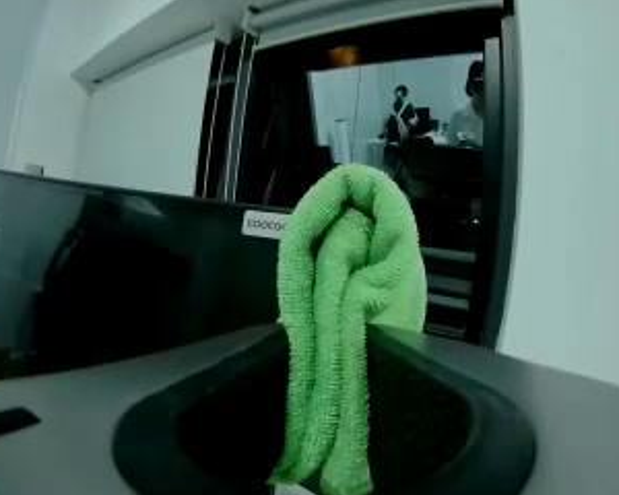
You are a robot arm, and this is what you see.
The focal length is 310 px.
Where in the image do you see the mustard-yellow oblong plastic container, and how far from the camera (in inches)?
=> no mustard-yellow oblong plastic container visible
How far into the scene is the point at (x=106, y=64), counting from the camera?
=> approx. 50.2 in
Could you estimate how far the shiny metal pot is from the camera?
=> not in frame
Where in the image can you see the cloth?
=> (x=341, y=304)
